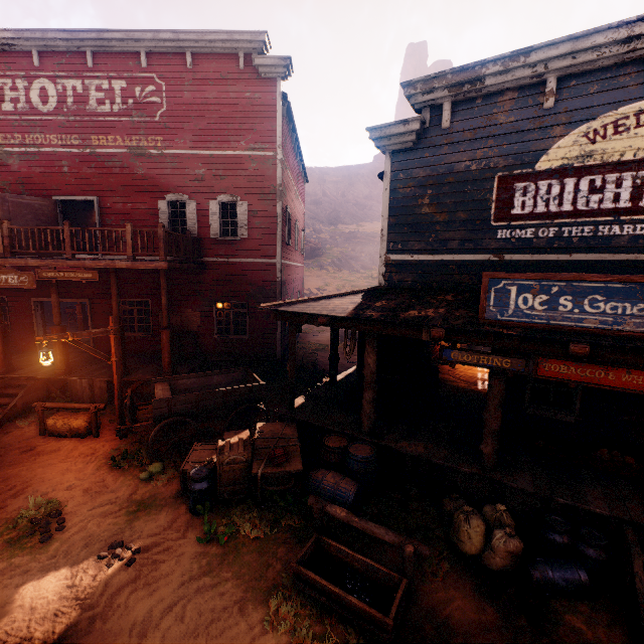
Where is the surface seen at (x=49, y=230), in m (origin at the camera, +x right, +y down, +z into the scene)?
(-8.30, -2.78, 9.82)

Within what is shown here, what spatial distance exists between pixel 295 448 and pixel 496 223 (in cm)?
658

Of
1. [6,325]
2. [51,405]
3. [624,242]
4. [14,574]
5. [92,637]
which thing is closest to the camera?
[92,637]

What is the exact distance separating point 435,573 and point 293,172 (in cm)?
1650

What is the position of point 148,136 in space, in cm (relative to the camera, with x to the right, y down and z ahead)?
(-660, -705, 1223)

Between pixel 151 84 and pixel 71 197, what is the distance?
5276 mm

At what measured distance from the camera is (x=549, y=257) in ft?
21.7

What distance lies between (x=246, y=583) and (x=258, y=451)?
2345 mm

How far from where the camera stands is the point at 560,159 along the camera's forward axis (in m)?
6.35

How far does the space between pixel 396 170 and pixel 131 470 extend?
959 cm

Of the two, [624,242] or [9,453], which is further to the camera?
[9,453]

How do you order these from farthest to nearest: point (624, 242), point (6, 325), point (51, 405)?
point (6, 325), point (51, 405), point (624, 242)

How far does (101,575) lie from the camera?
494 cm

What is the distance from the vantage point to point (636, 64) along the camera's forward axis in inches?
223

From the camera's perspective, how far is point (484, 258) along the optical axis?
7227 millimetres

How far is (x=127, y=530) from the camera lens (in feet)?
18.9

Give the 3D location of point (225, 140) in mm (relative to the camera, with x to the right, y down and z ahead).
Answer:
(-3637, -6875, 12188)

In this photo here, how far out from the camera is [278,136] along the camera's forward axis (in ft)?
39.7

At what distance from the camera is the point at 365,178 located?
68.8m

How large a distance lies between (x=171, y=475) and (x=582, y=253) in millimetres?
9831

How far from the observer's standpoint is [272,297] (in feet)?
42.9

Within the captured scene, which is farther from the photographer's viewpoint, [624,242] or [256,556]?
[624,242]

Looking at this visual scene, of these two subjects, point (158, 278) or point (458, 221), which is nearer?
point (458, 221)
